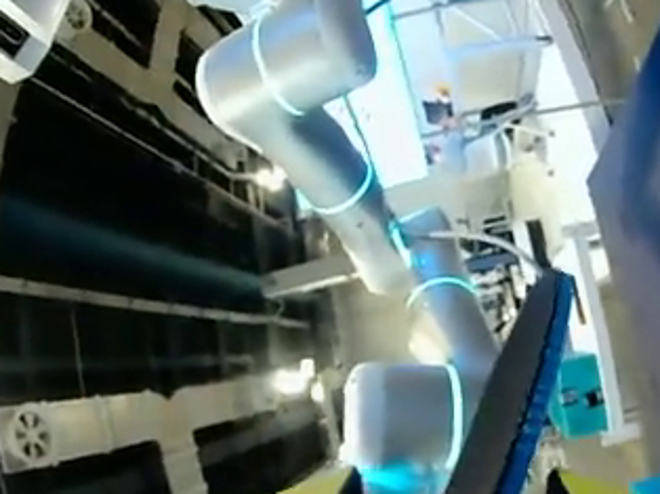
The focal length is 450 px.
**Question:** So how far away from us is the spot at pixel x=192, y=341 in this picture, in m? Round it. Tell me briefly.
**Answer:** Roughly 5.1 m.

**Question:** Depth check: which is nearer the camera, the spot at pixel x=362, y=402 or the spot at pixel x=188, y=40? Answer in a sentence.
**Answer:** It's the spot at pixel x=362, y=402.

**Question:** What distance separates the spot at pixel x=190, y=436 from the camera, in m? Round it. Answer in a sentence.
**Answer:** Its depth is about 4.8 m.

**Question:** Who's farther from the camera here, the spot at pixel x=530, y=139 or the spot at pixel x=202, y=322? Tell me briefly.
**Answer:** The spot at pixel x=202, y=322, I'd say.

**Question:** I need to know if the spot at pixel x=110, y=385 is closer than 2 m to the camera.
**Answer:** no

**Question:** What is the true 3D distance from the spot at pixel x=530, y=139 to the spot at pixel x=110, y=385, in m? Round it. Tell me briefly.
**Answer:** Close to 4.7 m.

